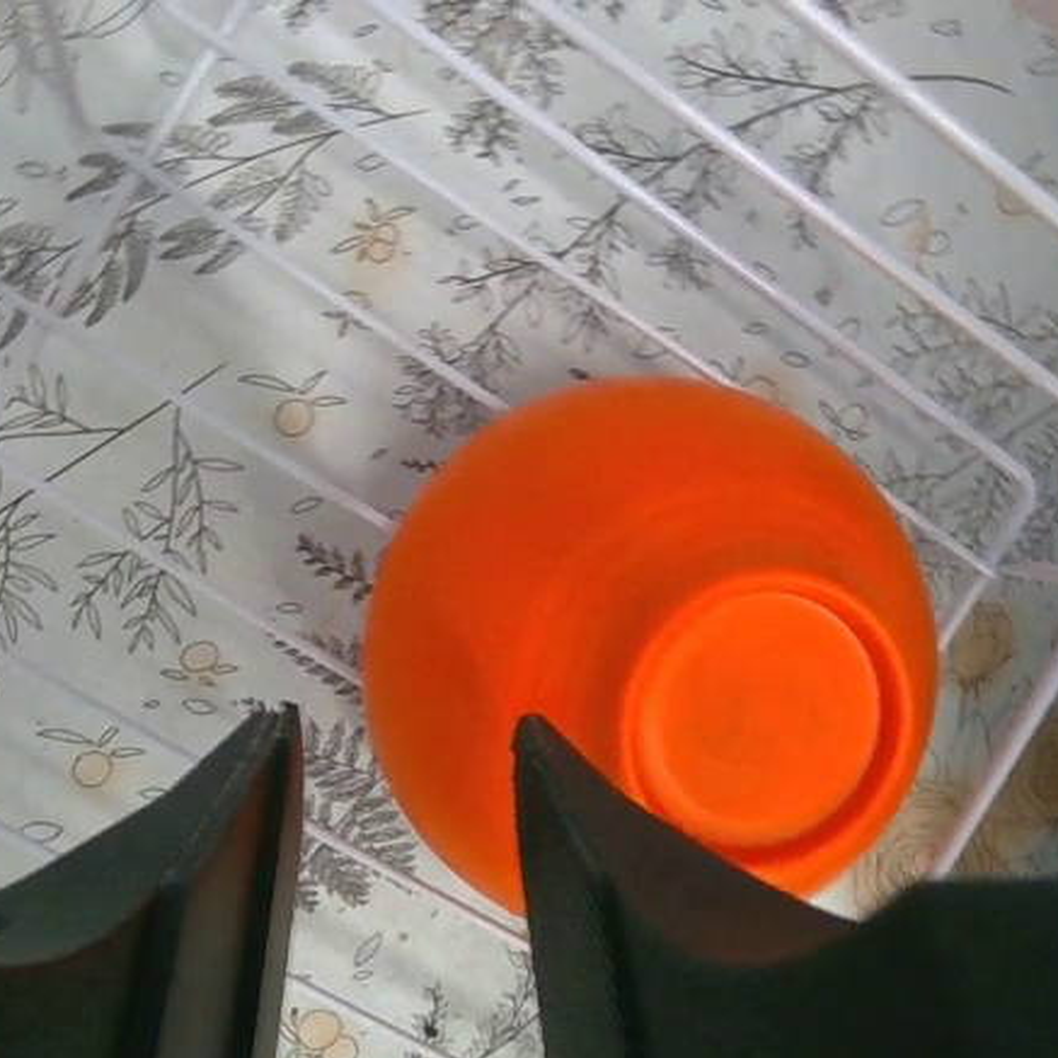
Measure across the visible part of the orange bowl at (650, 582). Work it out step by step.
Actual span: about 10.0 cm
Edge pixels: (363, 657), (933, 624)
Span in the image = sqrt((933 - 363)^2 + (657 - 624)^2) = 571 px
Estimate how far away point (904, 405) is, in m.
0.24
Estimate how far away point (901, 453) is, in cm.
24.6
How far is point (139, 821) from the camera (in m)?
0.10
